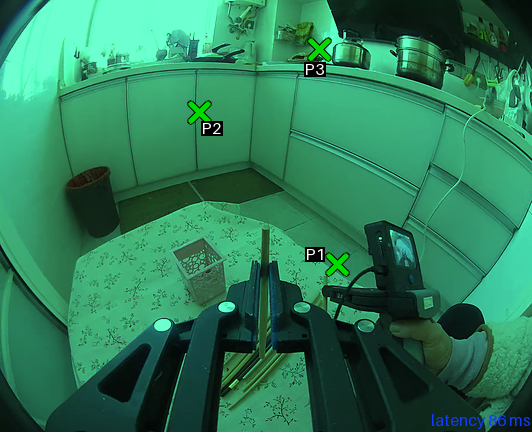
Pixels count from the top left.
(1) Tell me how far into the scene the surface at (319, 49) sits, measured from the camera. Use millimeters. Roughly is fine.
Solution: 1191 mm
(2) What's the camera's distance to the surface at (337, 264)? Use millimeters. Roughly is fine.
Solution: 842 mm
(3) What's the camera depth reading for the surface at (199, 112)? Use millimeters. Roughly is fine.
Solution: 1060 mm
